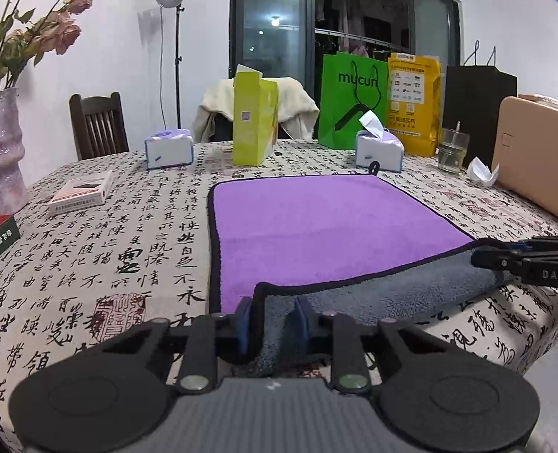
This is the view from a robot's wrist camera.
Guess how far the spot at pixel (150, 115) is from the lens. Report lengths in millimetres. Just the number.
1573
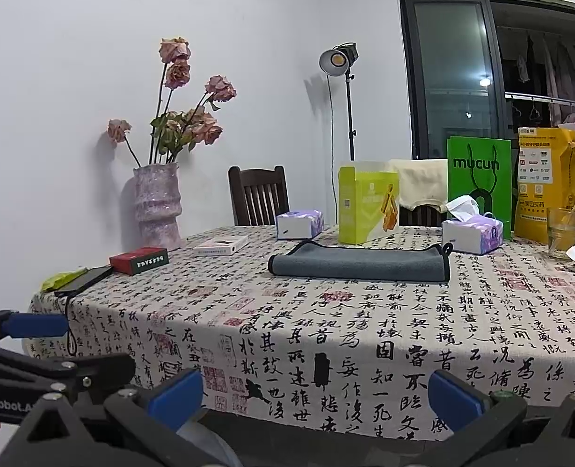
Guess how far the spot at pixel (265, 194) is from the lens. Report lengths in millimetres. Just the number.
1612
